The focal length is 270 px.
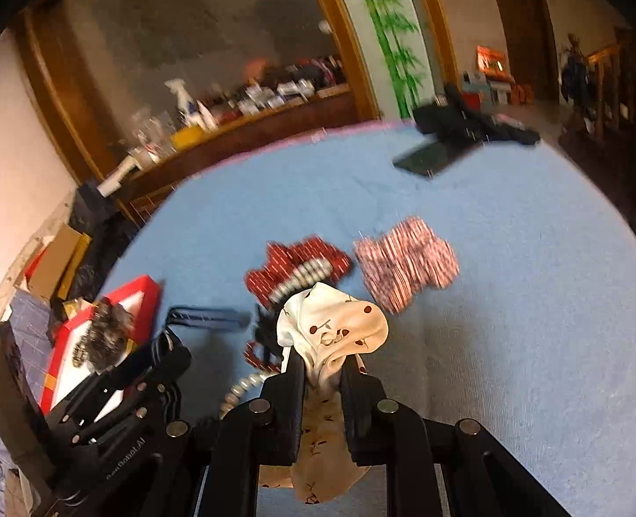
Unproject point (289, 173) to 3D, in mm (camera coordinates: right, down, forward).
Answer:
(-53, -157, 479)

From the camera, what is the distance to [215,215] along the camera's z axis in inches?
17.84

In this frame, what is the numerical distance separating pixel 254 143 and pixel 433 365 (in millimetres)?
776

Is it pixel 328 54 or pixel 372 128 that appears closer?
pixel 372 128

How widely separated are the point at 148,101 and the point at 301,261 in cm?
116.5

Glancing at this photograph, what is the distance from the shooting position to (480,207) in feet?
0.905

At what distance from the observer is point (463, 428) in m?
0.056

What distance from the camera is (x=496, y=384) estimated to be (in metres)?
0.144

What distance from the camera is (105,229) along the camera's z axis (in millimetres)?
989

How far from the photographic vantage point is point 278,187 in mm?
448

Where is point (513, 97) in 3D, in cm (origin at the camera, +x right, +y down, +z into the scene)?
(269.7, -235.1, 252.3)

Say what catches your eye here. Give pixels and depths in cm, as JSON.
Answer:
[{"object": "red scrunchie", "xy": [297, 262], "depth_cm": 25.7}, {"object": "blue cloth", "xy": [521, 288], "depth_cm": 18.8}, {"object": "cream cherry-print scrunchie", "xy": [337, 327], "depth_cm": 10.7}]

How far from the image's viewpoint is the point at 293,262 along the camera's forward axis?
25.7 centimetres

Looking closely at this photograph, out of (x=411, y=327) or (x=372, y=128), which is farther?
(x=372, y=128)

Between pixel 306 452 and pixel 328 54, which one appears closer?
pixel 306 452

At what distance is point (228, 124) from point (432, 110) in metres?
0.591

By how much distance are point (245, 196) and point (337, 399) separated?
43.2 centimetres

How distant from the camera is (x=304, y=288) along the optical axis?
0.218 metres
